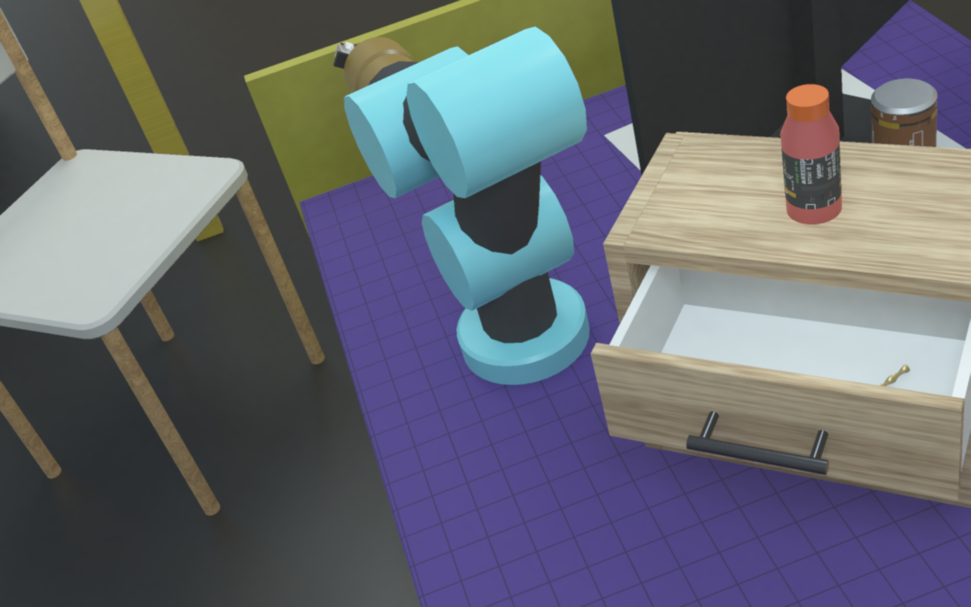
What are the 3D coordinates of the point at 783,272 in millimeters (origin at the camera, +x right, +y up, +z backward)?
(227, 24, -894)

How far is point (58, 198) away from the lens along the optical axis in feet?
6.78

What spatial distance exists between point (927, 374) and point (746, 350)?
0.473 feet

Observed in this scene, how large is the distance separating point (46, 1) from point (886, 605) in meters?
3.89

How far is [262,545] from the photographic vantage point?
196.6 centimetres

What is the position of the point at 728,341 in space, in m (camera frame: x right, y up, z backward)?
(0.207, -0.032, -0.999)

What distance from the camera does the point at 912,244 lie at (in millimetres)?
871

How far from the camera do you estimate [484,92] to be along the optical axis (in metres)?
0.94

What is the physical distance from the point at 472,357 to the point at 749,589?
1.254 feet

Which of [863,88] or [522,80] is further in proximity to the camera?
[863,88]

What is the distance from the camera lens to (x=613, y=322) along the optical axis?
4.106ft

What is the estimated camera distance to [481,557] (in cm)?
105.6

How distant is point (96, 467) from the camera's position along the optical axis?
2.21m

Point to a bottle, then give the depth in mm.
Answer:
(811,157), 874 mm

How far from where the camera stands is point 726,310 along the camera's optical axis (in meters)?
1.03

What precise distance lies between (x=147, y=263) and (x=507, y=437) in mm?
899

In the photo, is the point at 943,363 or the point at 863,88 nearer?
the point at 943,363
